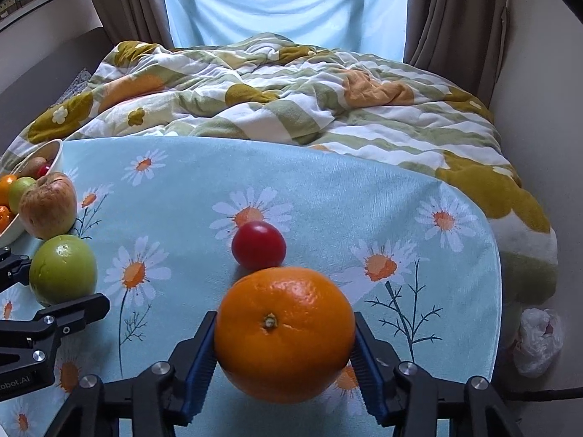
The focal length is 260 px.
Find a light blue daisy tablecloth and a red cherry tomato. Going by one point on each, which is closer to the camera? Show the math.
Light blue daisy tablecloth: pixel (324, 201), depth: about 19.2 cm
Red cherry tomato: pixel (258, 245), depth: about 14.9 cm
Depths: 14.9 < 19.2
Answer: red cherry tomato
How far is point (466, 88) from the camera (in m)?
0.77
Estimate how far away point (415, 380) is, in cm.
6.6
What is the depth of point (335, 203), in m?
0.19
